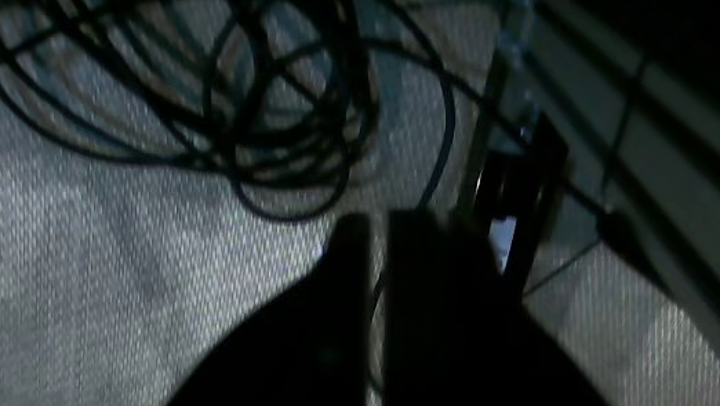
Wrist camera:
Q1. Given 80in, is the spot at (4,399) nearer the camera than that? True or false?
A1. True.

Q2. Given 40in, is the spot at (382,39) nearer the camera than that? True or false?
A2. True.

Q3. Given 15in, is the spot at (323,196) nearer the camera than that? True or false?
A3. False.

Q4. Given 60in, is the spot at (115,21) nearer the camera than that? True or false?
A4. True.

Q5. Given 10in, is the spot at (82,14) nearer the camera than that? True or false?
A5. False.

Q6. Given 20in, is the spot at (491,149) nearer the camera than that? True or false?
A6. False.

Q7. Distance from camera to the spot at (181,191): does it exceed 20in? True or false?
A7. True.

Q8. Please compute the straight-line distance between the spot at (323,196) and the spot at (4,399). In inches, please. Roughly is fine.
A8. About 16in.

